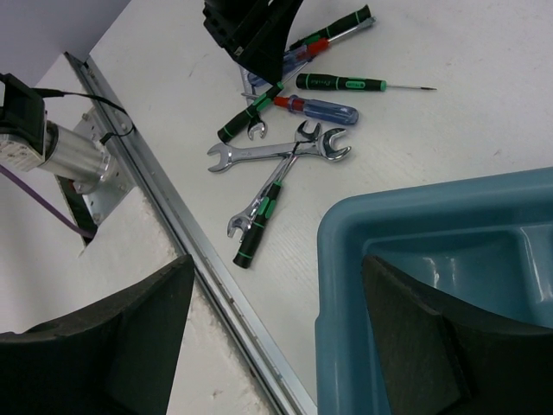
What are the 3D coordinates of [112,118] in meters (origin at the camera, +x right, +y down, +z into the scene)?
(-0.270, -0.147, 0.541)

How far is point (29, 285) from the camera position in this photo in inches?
20.67

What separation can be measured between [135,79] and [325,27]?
1.045ft

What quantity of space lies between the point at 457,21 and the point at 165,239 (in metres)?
0.397

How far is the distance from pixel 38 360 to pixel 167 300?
0.198ft

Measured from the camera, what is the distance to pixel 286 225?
0.357m

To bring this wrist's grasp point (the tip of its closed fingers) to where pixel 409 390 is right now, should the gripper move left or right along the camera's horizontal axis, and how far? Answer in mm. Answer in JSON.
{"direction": "right", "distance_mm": 39}

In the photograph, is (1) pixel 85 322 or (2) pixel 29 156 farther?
(2) pixel 29 156

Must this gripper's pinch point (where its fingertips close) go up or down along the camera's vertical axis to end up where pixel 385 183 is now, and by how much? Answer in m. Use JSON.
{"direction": "up", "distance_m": 0.048}

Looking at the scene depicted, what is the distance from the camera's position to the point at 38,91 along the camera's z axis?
45.4cm

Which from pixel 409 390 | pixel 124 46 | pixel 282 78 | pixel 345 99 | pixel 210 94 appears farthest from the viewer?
pixel 124 46

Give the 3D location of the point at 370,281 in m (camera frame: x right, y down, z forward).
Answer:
(0.035, 0.028, 0.134)

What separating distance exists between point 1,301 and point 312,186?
0.555 metres

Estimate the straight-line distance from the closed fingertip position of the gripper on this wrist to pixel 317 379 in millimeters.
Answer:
115

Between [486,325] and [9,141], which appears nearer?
[486,325]

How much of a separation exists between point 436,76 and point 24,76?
72.5cm

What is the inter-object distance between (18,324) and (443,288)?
0.594 meters

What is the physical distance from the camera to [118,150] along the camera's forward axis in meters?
0.506

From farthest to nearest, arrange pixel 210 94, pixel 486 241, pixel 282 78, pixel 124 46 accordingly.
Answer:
pixel 124 46 > pixel 210 94 > pixel 282 78 > pixel 486 241

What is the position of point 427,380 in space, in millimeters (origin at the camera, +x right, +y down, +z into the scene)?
(36, 42, 84)

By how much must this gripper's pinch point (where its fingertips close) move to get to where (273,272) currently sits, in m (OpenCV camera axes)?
(-0.006, 0.041, 0.202)

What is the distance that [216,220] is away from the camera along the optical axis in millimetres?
399

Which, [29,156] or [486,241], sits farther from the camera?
[29,156]

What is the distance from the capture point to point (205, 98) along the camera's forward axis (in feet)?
1.497

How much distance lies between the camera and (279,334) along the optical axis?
0.331m

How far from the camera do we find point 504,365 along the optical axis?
0.181ft

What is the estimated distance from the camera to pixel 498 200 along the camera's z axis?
0.660ft
